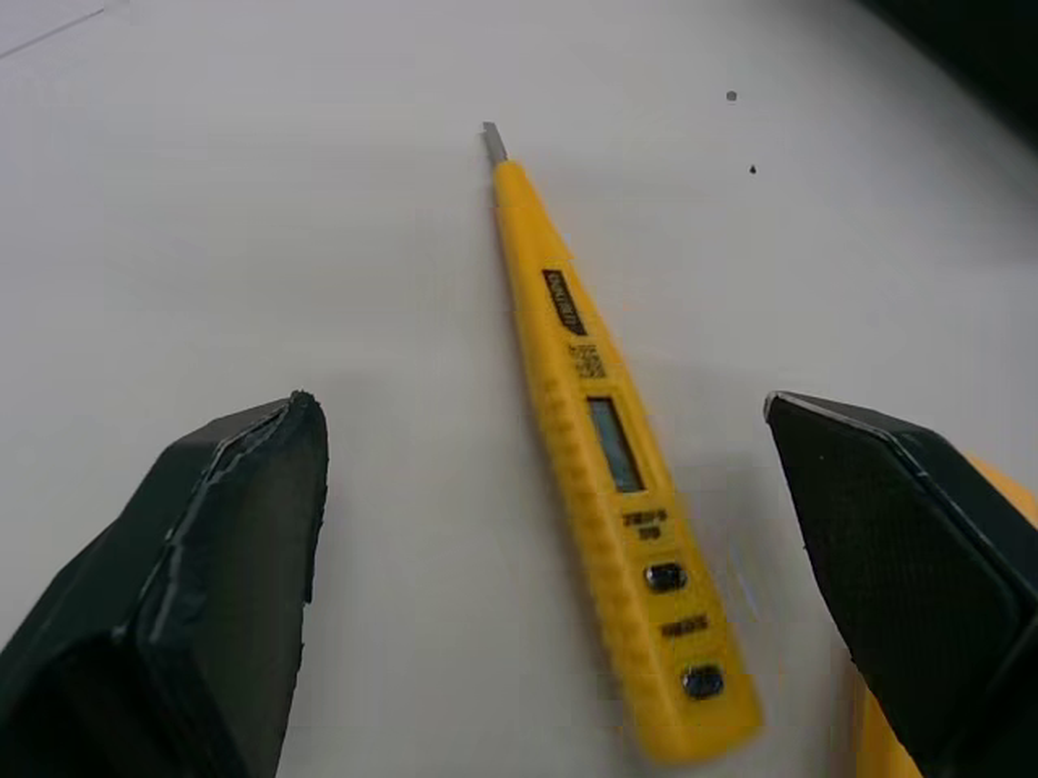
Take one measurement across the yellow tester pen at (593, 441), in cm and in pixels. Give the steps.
Actual span: about 1.7 cm
Edge pixels: (550, 456), (647, 423)
Span in pixels = sqrt((647 - 550)^2 + (456 - 423)^2) = 102 px
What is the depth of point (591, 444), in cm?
10.5
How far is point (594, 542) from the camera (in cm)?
9.8
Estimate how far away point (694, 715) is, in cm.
8.4
